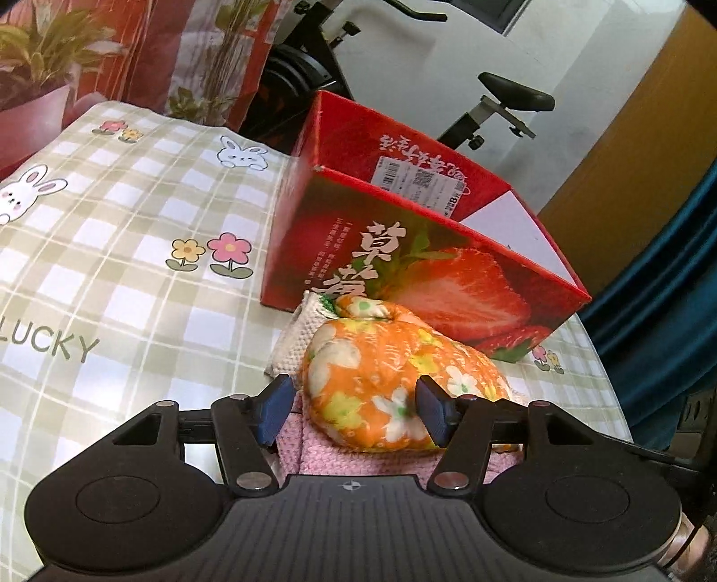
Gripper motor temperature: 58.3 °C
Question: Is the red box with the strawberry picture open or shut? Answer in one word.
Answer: Open

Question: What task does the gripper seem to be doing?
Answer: Picking up folded cloths

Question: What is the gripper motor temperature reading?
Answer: 58.3 °C

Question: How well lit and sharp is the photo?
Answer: The scene is well lit, and the objects on the table are fairly clear.

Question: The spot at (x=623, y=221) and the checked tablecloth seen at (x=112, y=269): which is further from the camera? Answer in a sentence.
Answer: In this photo, of the spot at (x=623, y=221) and the checked tablecloth seen at (x=112, y=269), the more distant one is the spot at (x=623, y=221).

